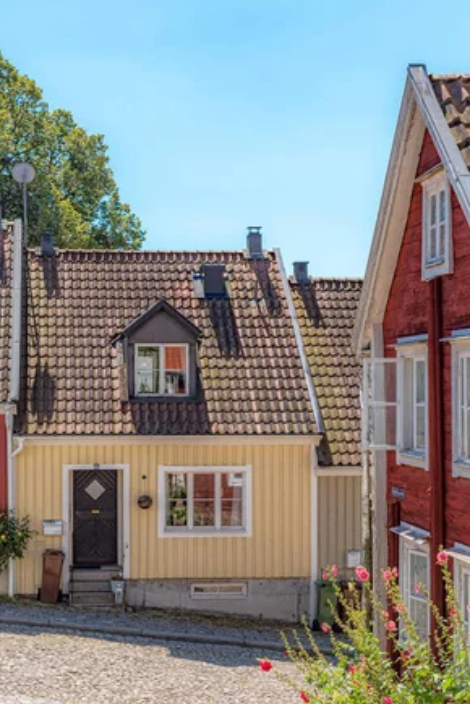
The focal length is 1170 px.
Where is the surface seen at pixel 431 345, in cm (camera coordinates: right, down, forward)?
(246, -8, 1470)

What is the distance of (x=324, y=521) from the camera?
2404 centimetres

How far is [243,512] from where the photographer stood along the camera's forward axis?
23889 mm

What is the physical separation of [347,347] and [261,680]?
32.5 feet

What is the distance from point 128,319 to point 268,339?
3076 millimetres

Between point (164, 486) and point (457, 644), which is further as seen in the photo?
point (164, 486)

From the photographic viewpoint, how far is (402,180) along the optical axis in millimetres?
15743

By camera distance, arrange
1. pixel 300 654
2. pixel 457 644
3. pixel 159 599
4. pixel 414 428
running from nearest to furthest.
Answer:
1. pixel 457 644
2. pixel 414 428
3. pixel 300 654
4. pixel 159 599

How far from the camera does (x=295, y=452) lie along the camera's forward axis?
78.3 ft

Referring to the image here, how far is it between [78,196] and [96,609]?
74.3 feet

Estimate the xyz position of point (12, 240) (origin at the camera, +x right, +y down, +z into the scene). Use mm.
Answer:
(-5105, -2561, 26648)

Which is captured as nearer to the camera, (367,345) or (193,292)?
(367,345)

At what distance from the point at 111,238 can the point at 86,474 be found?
20.5m

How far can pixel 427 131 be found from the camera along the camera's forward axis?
15.1m

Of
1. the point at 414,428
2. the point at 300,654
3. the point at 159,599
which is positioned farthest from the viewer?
the point at 159,599

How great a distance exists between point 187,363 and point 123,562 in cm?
430

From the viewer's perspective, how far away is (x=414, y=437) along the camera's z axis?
16.2m

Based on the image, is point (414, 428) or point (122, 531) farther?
point (122, 531)

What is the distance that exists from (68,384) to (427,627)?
36.2 ft

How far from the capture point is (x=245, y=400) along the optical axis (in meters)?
24.2

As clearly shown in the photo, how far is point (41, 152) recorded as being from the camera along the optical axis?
42.1m

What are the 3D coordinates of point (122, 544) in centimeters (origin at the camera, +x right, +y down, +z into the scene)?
(-227, 389, 2364)

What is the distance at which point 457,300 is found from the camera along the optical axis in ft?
45.9
